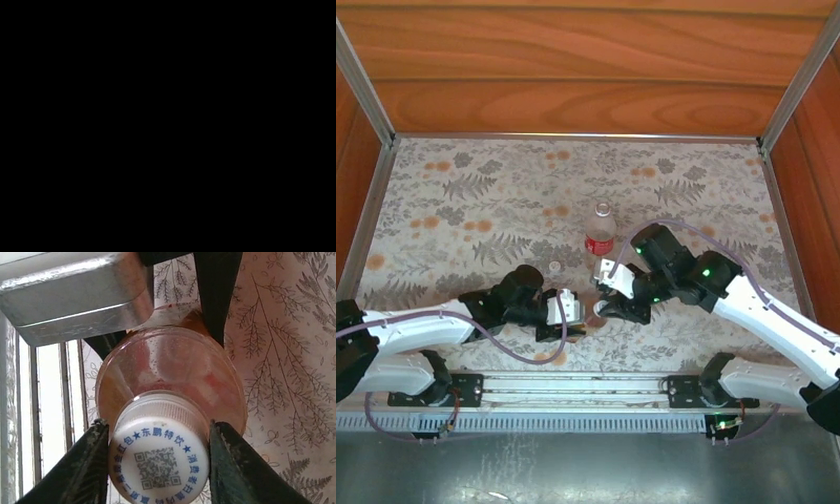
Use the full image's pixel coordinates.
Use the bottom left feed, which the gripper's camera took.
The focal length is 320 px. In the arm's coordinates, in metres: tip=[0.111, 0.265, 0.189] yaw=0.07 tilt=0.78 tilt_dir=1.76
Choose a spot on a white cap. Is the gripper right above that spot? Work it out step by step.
White cap: pixel (158, 457)
Spot straight below the gripper: (158, 439)
Gap right in the image: about 0.001 m
Gap up in the image: about -0.004 m
Image right, in the arm's axes = (cos(yaw), sin(yaw)) = (cos(0.07), sin(0.07)) = (0.998, 0.070)
Image up, in the arm's axes = (-sin(yaw), cos(yaw)) = (-0.070, 0.998)
Move = gap right * image right + gap up * image up = 0.001 * (0.998, 0.070) + (-0.004) * (-0.070, 0.998) = (0.001, -0.004) m
Target = tip + move = (0.111, 0.265) + (0.001, -0.004) = (0.112, 0.261) m
Distance to move = sqrt(0.001^2 + (-0.004)^2) = 0.004 m
Lined up (within 0.02 m)? 0.004 < 0.02, so yes
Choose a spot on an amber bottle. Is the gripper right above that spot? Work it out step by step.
Amber bottle: pixel (171, 373)
Spot straight below the gripper: (158, 439)
Gap right in the image: about 0.004 m
Gap up in the image: about 0.024 m
Image right, in the arm's axes = (cos(yaw), sin(yaw)) = (cos(0.07), sin(0.07)) = (0.998, 0.070)
Image up, in the arm's axes = (-sin(yaw), cos(yaw)) = (-0.070, 0.998)
Move = gap right * image right + gap up * image up = 0.004 * (0.998, 0.070) + 0.024 * (-0.070, 0.998) = (0.002, 0.024) m
Target = tip + move = (0.111, 0.265) + (0.002, 0.024) = (0.113, 0.289) m
Distance to move = sqrt(0.002^2 + 0.024^2) = 0.024 m
Lined up (within 0.02 m)? 0.024 >= 0.02, so no
